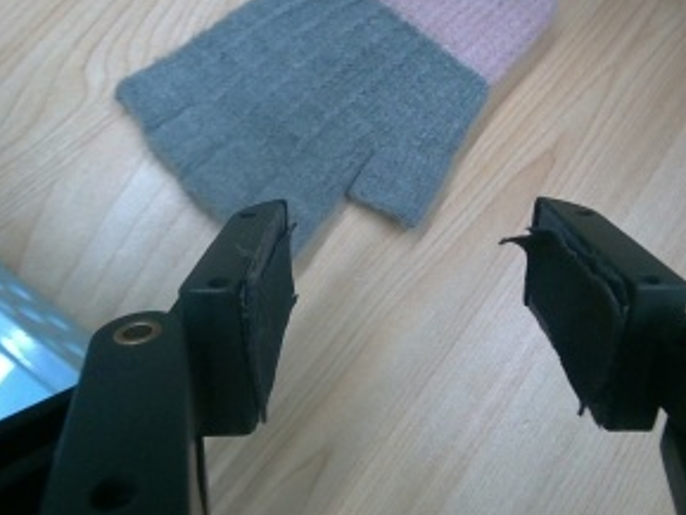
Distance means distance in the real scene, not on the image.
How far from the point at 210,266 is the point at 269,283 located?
1.3 cm

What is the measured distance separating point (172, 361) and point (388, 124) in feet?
0.486

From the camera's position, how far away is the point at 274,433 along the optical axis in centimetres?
17.4

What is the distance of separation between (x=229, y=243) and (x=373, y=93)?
126 mm

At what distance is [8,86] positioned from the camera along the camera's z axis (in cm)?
19.8

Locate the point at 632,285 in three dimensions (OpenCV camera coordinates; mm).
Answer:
(43, 4, 73)

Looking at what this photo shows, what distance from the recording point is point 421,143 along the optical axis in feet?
0.645

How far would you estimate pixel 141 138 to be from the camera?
0.196m

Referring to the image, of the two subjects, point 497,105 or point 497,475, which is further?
point 497,105

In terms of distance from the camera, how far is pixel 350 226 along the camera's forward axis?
0.627 ft

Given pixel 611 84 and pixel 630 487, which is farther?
pixel 611 84

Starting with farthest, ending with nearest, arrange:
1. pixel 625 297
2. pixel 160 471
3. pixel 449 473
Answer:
pixel 449 473, pixel 625 297, pixel 160 471

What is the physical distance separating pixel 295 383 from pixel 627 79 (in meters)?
0.186

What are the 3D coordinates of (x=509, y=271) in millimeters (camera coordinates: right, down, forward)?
(62, 5, 189)

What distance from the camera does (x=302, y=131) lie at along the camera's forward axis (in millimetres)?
194

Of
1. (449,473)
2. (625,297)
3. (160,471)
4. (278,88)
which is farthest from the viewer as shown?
(278,88)

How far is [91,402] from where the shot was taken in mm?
64

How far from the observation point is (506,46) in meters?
0.212

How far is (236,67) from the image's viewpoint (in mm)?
200

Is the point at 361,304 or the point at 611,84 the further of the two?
the point at 611,84

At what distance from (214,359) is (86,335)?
106 millimetres

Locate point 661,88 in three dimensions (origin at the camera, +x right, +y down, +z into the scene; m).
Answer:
(0.137, -0.073, 0.211)

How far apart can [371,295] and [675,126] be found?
14.9 cm
